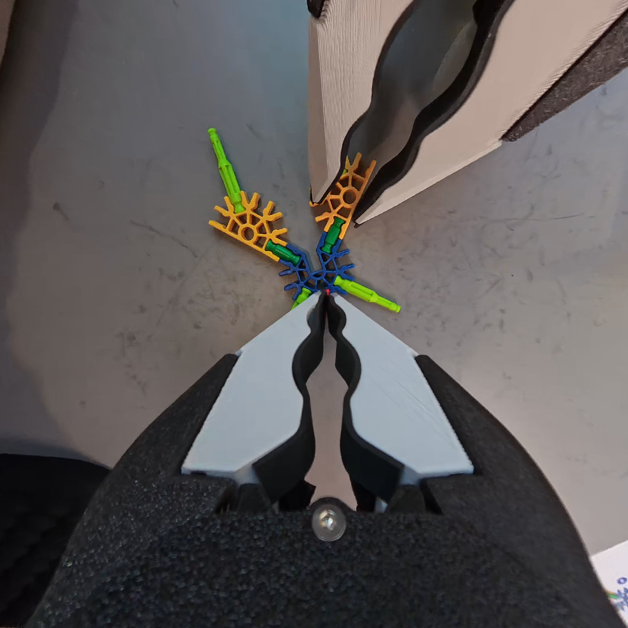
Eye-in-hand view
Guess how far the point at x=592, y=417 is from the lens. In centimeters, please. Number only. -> 16.6
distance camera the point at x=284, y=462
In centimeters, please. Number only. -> 6.8
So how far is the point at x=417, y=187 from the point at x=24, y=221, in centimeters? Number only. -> 19.1
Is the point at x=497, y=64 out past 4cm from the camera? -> yep
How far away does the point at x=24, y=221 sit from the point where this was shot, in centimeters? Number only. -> 16.3
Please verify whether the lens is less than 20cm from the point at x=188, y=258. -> yep
